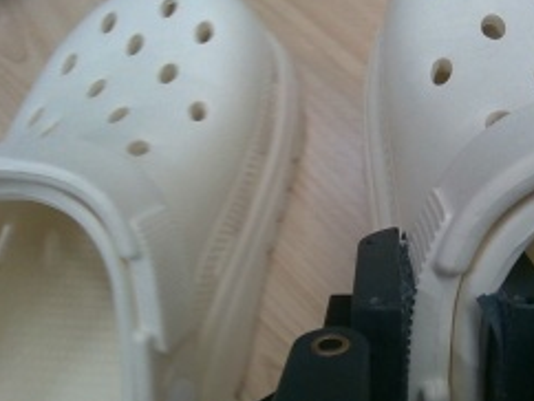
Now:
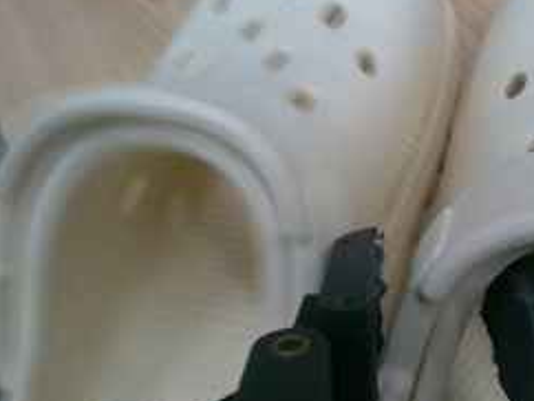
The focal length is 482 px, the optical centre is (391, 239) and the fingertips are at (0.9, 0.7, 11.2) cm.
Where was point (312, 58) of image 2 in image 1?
[148, 111]
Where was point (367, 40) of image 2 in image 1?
[197, 92]
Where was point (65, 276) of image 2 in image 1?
out of view
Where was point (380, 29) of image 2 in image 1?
[208, 81]
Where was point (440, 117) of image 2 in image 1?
[281, 146]
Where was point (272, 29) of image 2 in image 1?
[113, 87]
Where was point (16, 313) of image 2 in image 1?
out of view
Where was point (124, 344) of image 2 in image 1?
[8, 378]
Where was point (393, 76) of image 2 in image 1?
[222, 120]
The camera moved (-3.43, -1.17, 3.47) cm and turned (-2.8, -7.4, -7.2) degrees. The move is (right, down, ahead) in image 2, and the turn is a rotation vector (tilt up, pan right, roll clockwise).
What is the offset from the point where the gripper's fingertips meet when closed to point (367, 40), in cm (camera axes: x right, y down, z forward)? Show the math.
Match in image 1: (197, 92)
Lens distortion: small
With the camera's turn undone = (197, 92) rotated by (2.8, 7.4, 7.2) degrees = (284, 53)
Disparity in x = 284 - 367 = -83 px
Pixels from centre = 284 - 391 = -107 px
Depth = (focal length * move right - pixels from centre * move ahead) / disparity = (482 * (-3.43) - (-107) * 3.47) / (-83) = (-1653.26 - (-371.29)) / (-83) = -1281.97 / (-83) = 15.4 cm
Right of the camera = (x - centre x) * depth / focal length = (367 - 391) * 15.4 / 482 = -0.8 cm
Down from the camera = (y - centre y) * depth / focal length = (40 - 239) * 15.4 / 482 = -6.4 cm
Offset = (right, down, depth) - fingertips = (-0.8, -6.4, 15.4) - (0.9, 0.7, 11.2) = (-1.7, -7.1, 4.2) cm
Between the fingers? no
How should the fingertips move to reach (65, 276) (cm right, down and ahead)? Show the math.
Match in image 1: out of view, so can't triangulate
Depth by eye ≈ 15.0 cm
Right of the camera ≈ -10.3 cm
Down from the camera ≈ 1.2 cm
Offset = (right, down, depth) - fingertips = (-10.3, 1.2, 15.0) - (0.9, 0.7, 11.2) = (-11.2, 0.5, 3.8) cm
Between the fingers? no
